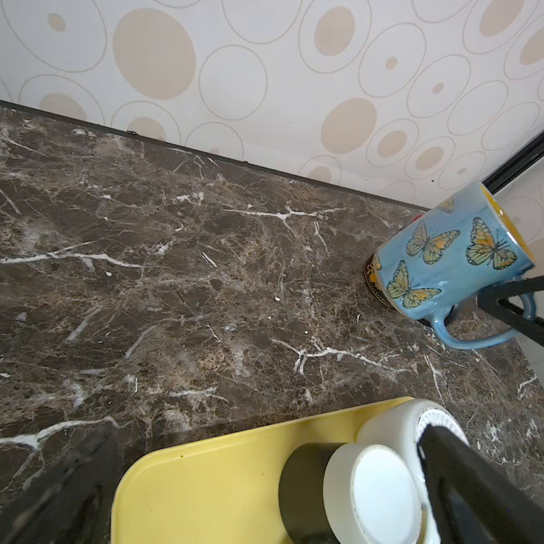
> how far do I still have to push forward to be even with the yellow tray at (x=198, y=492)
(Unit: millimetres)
The yellow tray at (x=198, y=492): 99 millimetres.
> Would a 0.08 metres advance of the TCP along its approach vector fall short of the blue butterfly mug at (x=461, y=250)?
yes
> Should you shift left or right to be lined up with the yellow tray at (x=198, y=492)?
My answer: left.
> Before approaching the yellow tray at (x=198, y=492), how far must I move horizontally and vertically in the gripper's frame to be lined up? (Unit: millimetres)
Move the gripper 63 millimetres left and 196 millimetres down.
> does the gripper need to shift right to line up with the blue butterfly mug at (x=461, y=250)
yes
